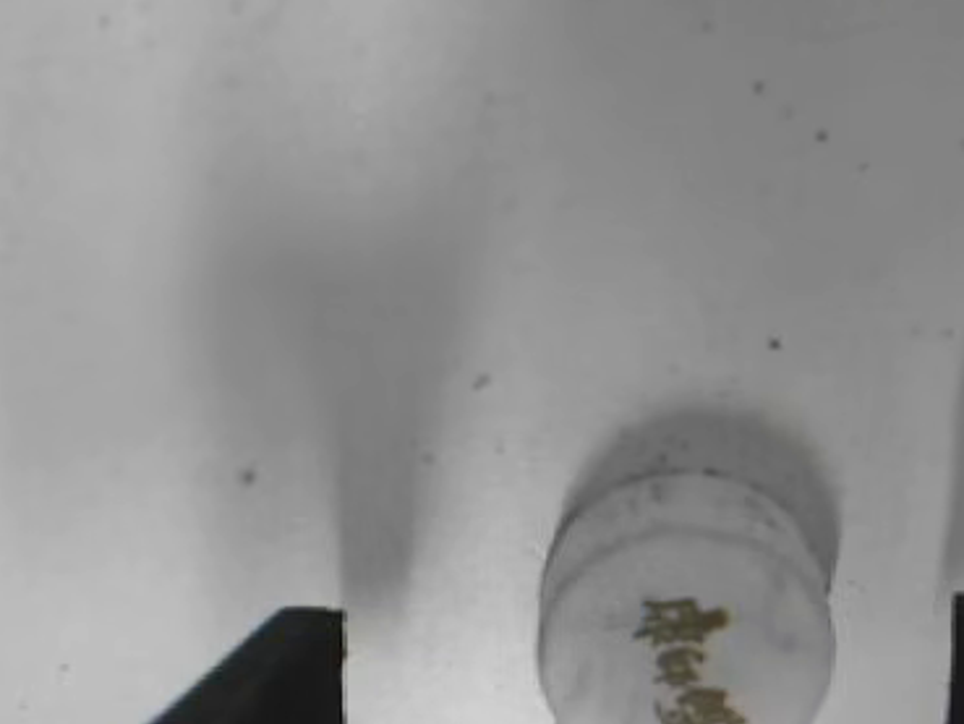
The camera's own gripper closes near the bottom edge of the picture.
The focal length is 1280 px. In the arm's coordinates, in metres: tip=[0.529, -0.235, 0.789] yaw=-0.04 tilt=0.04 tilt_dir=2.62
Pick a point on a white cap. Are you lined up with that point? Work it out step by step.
White cap: at (688, 636)
Spot straight below the gripper: (654, 695)
Offset right in the picture: about 0.003 m
Offset up in the picture: about 0.007 m
Picture right, in the arm's axes = (cos(yaw), sin(yaw)) = (cos(-0.04), sin(-0.04)) = (0.999, -0.040)
Picture up, in the arm's axes = (-sin(yaw), cos(yaw)) = (0.040, 0.999)
Move = offset right * picture right + offset up * picture up = 0.003 * (0.999, -0.040) + 0.007 * (0.040, 0.999) = (0.003, 0.007) m
Goal = tip + move = (0.529, -0.235) + (0.003, 0.007) = (0.532, -0.228) m
Distance to move = sqrt(0.003^2 + 0.007^2) = 0.008 m
Lined up (within 0.02 m)? 0.008 < 0.02, so yes
